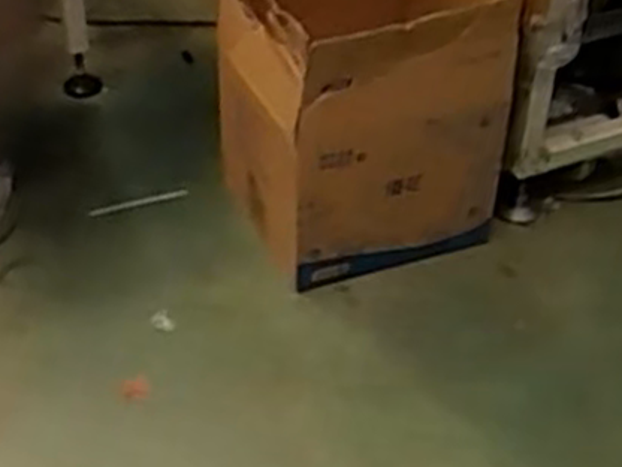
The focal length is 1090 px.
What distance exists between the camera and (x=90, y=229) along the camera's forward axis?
6.313 feet

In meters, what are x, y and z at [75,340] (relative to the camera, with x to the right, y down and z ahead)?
(-0.370, 0.168, 1.709)

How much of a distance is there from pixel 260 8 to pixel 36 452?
2.408 feet

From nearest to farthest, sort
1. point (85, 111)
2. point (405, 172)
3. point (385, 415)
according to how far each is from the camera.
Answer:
point (385, 415) < point (405, 172) < point (85, 111)

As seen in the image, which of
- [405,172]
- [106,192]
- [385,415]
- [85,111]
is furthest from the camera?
[85,111]

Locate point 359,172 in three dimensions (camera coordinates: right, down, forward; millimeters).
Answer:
(76, -96, 1729)

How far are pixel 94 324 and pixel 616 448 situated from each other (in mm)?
816

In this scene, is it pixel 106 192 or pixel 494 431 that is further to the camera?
pixel 106 192

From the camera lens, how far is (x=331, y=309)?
5.887 feet

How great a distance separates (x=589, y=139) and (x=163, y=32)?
1007 millimetres

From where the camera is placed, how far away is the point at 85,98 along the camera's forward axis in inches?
88.34

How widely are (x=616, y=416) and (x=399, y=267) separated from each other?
43.1 centimetres

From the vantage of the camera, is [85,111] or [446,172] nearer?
[446,172]

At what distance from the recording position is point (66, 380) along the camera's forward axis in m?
1.641

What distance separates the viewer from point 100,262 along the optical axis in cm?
187.2

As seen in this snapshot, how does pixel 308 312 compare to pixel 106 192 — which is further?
pixel 106 192

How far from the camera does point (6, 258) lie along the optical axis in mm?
1837

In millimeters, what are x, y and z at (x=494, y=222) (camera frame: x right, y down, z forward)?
(333, -21, 2006)

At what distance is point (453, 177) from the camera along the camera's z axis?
5.976ft

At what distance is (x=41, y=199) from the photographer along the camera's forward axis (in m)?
1.963

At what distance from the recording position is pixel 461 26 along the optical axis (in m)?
1.667

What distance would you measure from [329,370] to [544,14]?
0.649 m

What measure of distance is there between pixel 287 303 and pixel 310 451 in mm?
303
